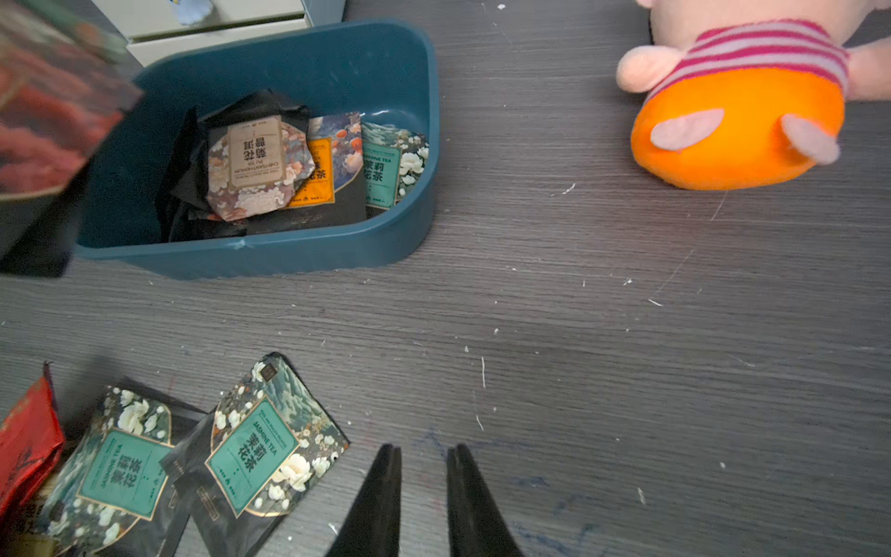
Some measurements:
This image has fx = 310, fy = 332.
The gripper must shift which way to line up with the orange label, left or right? Tell me briefly. Left, I think.
In the wrist camera, up or down from the end effector centerline, how far is the orange label? Tell me briefly. Jog 4.5 cm up.
How much reach is still needed along the approach axis to get level with the orange label? Tell me briefly. Something like 14.9 cm.
